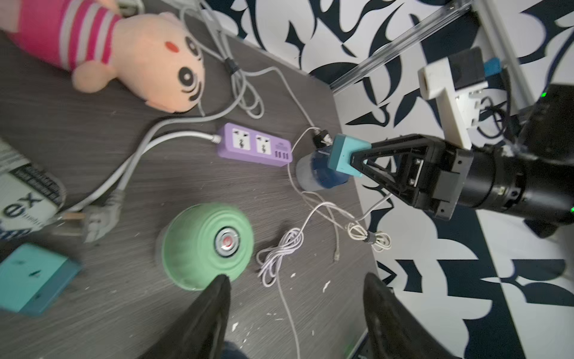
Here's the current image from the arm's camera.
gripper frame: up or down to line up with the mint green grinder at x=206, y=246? Down.
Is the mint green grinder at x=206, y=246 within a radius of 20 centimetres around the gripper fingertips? Yes.
